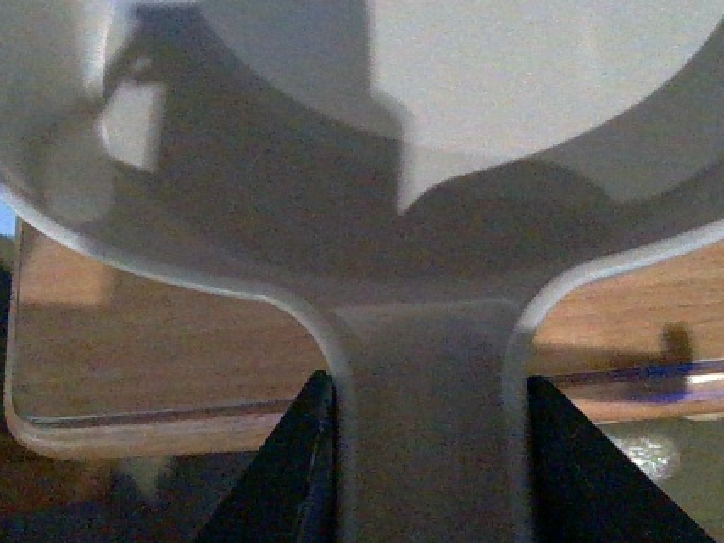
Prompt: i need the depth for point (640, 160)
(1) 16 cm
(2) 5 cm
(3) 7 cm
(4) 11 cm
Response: 1

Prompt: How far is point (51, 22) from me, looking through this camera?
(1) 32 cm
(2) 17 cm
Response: 2

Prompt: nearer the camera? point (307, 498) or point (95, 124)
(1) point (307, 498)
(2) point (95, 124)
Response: 1

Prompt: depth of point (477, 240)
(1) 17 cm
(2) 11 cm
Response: 1

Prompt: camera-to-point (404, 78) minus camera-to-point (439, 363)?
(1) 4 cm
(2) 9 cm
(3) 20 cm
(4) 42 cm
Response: 2

